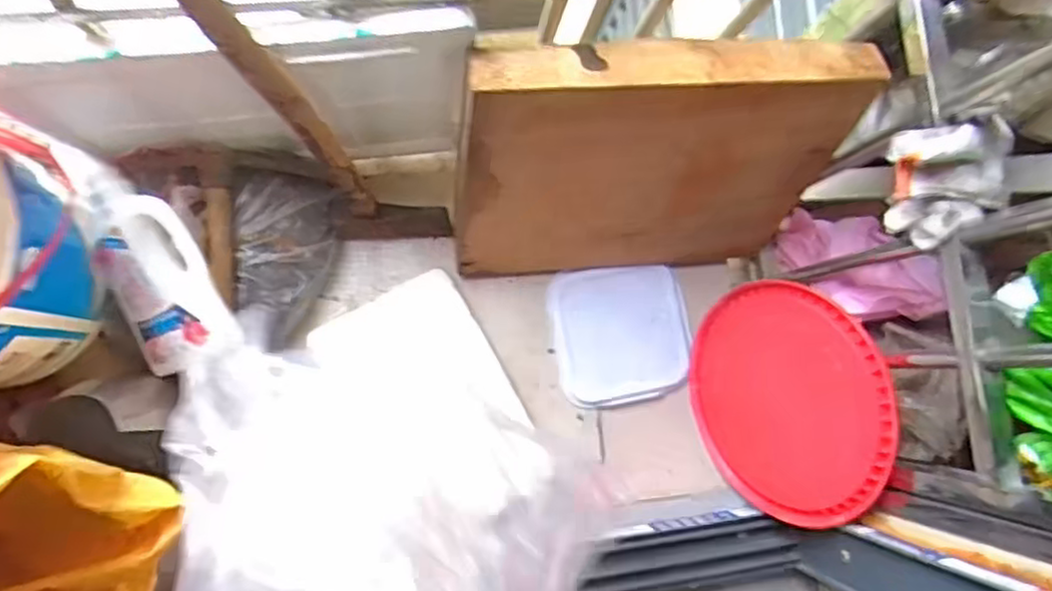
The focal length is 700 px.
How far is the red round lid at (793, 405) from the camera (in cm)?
86.7
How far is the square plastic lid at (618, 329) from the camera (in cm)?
99.1
